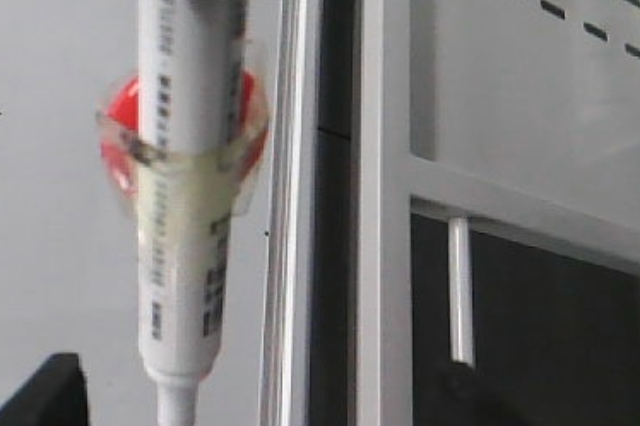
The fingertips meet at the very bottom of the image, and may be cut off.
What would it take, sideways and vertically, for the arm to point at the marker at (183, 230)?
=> left by 1.0 cm, up by 2.0 cm
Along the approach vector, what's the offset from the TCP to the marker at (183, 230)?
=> 1.9 cm
